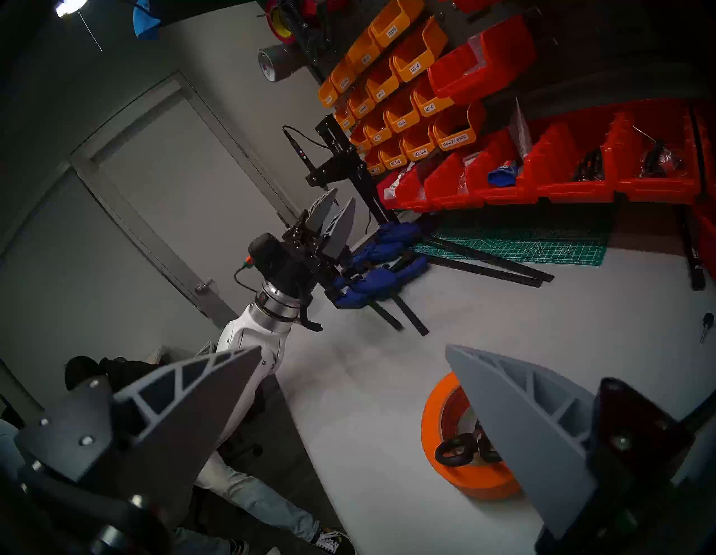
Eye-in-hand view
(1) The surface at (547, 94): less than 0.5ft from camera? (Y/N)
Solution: N
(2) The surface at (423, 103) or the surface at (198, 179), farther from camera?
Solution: the surface at (198, 179)
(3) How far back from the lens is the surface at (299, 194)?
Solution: 7ft
